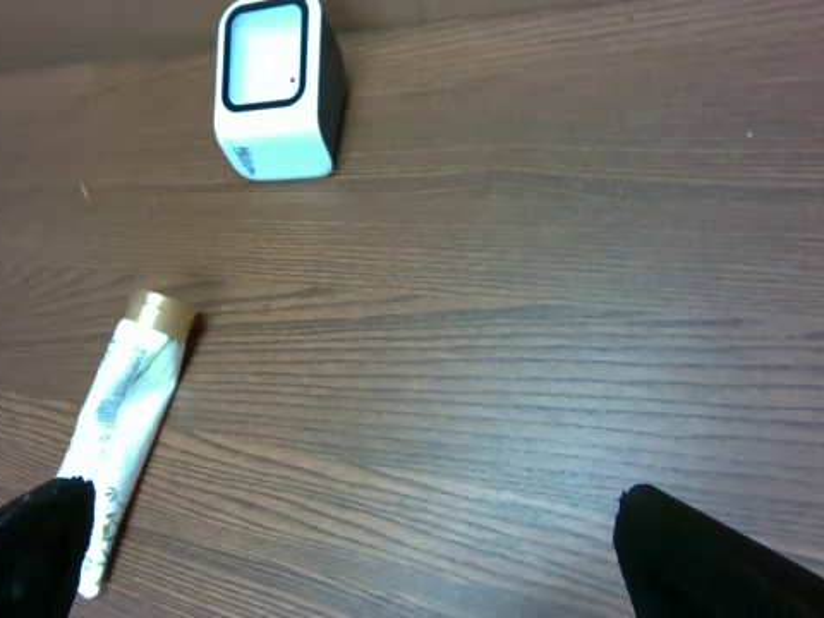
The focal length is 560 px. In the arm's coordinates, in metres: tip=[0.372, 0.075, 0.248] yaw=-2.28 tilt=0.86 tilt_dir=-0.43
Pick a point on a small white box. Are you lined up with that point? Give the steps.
Small white box: pixel (280, 88)
Where the gripper would land, going straight down: (488, 526)
Error right in the picture ≈ -0.123 m
Error up in the picture ≈ 0.304 m
Picture right, in the arm's axes = (cos(yaw), sin(yaw)) = (cos(-2.28), sin(-2.28)) = (-0.651, -0.759)
Picture up, in the arm's axes = (-sin(yaw), cos(yaw)) = (0.759, -0.651)
Move = error right * picture right + error up * picture up = -0.123 * (-0.651, -0.759) + 0.304 * (0.759, -0.651) = (0.311, -0.105) m
Goal = tip + move = (0.372, 0.075) + (0.311, -0.105) = (0.683, -0.030) m
Distance to move = sqrt(0.311^2 + (-0.105)^2) = 0.328 m
Lined up (within 0.02 m)? 0.328 >= 0.02, so no
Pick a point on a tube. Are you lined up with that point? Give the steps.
Tube: pixel (136, 380)
Where the gripper would land, going straight down: (488, 526)
Error right in the picture ≈ -0.236 m
Error up in the picture ≈ 0.095 m
Picture right, in the arm's axes = (cos(yaw), sin(yaw)) = (cos(-2.28), sin(-2.28)) = (-0.651, -0.759)
Picture up, in the arm's axes = (-sin(yaw), cos(yaw)) = (0.759, -0.651)
Move = error right * picture right + error up * picture up = -0.236 * (-0.651, -0.759) + 0.095 * (0.759, -0.651) = (0.226, 0.117) m
Goal = tip + move = (0.372, 0.075) + (0.226, 0.117) = (0.598, 0.192) m
Distance to move = sqrt(0.226^2 + 0.117^2) = 0.254 m
Lined up (within 0.02 m)? 0.254 >= 0.02, so no
